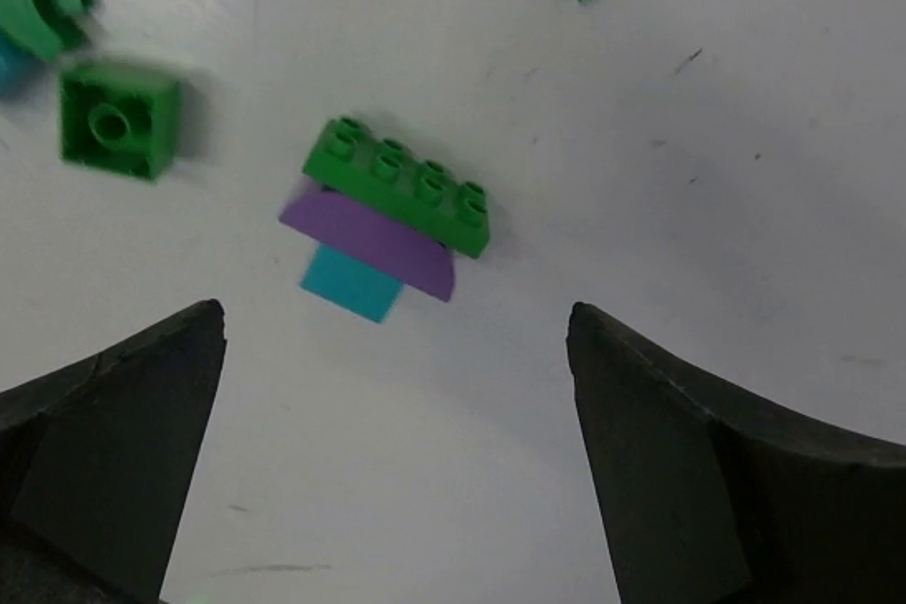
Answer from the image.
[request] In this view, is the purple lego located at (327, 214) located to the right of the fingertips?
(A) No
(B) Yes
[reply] A
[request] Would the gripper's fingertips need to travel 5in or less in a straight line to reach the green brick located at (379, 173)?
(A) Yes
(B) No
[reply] A
